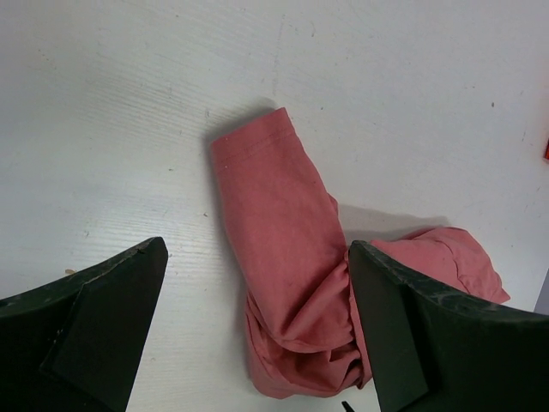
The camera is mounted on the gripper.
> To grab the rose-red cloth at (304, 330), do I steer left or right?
Right
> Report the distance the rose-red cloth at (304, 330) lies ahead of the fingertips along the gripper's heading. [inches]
About 1.1in
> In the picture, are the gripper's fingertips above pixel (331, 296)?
Yes
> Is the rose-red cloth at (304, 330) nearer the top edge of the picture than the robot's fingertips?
No
